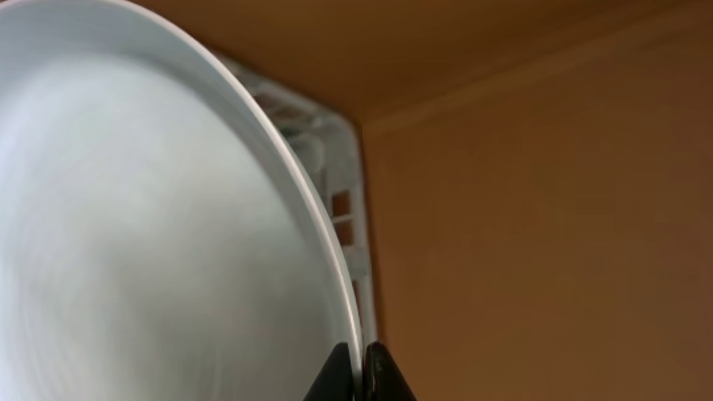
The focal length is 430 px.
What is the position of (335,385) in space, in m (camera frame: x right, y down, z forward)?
(-0.003, 0.031, 0.071)

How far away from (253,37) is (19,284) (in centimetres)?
33.7

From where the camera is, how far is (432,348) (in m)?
0.58

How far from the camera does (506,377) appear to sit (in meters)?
0.52

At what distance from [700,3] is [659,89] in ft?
0.30

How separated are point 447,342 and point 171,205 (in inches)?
19.54

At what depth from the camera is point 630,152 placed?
0.48 meters

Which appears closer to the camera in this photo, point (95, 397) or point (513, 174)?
point (95, 397)

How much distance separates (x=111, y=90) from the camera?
0.456ft

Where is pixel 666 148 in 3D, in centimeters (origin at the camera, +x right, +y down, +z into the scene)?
(33.6, -5.6, 45.9)

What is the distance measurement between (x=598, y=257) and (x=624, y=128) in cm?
15.0

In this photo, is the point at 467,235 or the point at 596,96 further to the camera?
the point at 467,235

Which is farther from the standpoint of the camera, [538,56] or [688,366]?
[538,56]

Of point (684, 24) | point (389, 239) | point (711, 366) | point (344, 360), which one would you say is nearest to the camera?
point (344, 360)

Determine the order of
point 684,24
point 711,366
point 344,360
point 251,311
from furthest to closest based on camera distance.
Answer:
point 684,24
point 711,366
point 251,311
point 344,360

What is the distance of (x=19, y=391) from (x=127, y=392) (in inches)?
1.65

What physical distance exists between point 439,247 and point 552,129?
208mm

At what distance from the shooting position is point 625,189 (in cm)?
47.6

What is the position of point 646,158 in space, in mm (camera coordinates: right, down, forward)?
(321, -46, 468)

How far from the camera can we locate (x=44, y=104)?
0.14m

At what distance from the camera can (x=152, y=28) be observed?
0.12 m

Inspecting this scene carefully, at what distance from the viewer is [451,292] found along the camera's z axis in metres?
0.57

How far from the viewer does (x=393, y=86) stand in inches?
22.33
